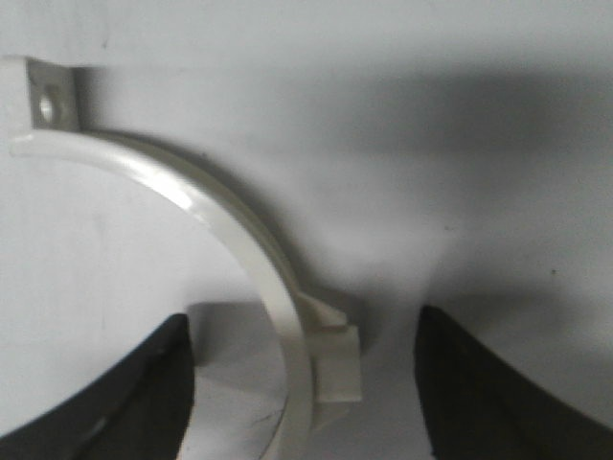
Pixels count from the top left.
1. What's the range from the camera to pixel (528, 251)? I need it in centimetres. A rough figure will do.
13
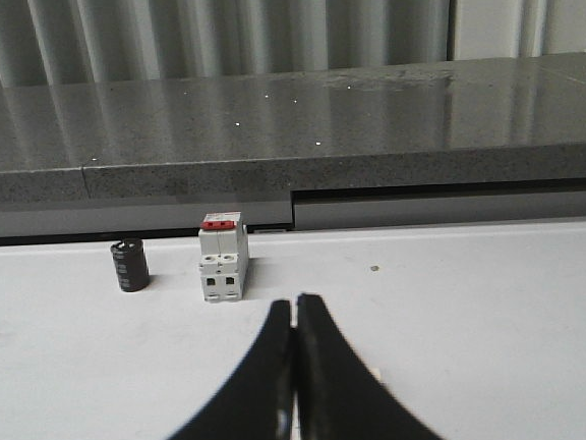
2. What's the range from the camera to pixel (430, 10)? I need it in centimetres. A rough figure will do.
104
